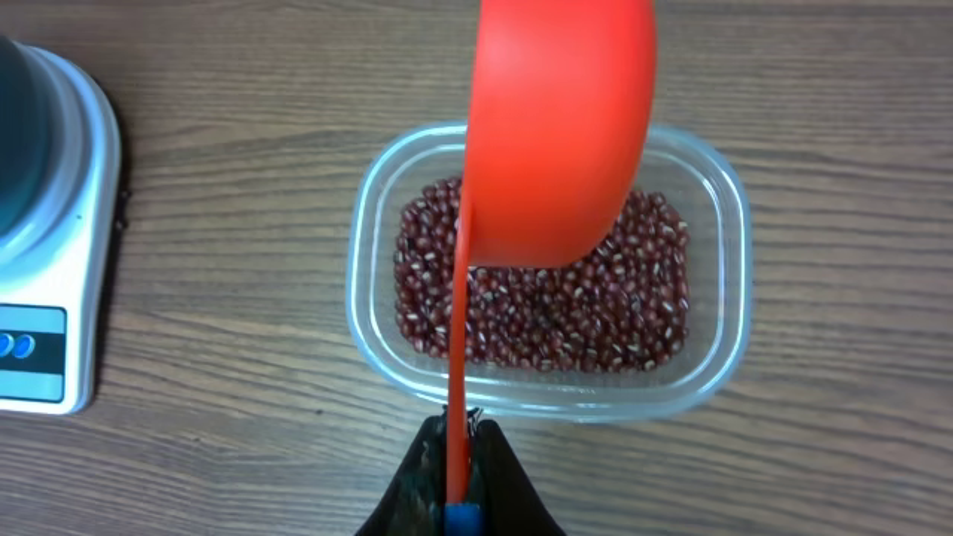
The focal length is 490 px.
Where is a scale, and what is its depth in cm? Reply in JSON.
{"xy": [54, 244], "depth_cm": 27.9}
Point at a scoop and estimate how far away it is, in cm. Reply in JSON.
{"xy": [563, 64], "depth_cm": 6.6}
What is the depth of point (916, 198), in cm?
24.5
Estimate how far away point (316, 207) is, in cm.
28.7
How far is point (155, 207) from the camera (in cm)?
30.0
